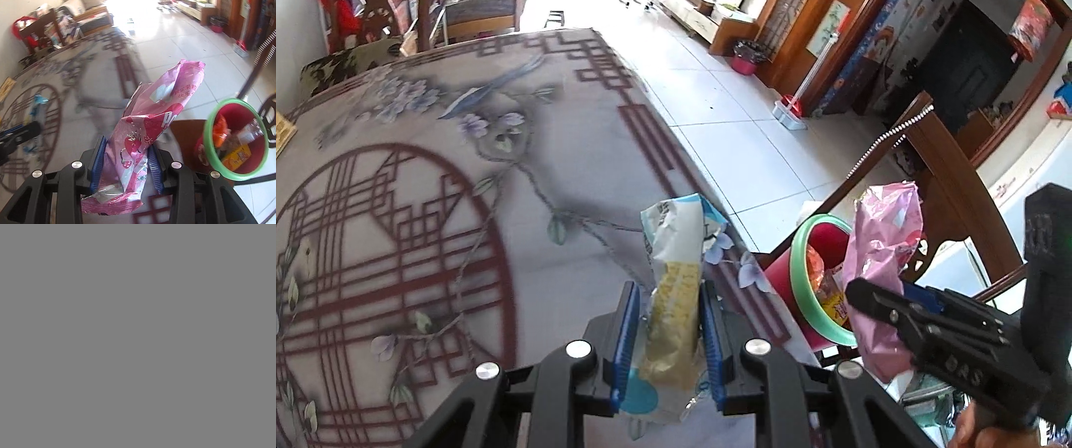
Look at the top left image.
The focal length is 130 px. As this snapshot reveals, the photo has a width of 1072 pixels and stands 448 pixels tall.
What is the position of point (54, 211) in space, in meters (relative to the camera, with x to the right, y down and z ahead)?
(-0.177, 0.226, 0.190)

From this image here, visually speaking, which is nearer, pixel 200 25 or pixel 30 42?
pixel 30 42

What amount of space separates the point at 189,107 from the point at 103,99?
0.947 m

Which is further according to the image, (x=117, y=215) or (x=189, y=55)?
(x=189, y=55)

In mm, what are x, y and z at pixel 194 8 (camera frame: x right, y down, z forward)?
(1108, -1871, 1771)

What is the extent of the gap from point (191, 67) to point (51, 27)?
1.499 m

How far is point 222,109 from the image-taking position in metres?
0.356

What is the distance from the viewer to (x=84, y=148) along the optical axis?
0.267m

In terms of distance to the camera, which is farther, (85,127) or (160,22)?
(160,22)

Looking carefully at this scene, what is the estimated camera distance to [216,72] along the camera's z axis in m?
1.267

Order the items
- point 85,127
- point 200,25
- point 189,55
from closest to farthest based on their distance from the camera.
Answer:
point 85,127, point 189,55, point 200,25

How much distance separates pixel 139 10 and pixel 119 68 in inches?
124.33

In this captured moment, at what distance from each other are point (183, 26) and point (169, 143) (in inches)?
92.80

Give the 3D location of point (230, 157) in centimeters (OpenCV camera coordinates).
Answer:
(30.8, 15.0, 34.7)

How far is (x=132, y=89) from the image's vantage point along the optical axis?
1.077 ft

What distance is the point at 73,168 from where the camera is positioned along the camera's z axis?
0.230ft

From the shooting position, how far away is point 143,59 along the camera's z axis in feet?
4.988

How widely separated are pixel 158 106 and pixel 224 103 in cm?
35.1

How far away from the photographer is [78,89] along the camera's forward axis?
1.188 feet

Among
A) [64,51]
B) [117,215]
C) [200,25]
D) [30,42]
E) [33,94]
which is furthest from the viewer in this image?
[200,25]

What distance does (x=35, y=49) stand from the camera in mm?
831

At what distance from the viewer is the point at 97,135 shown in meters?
0.278
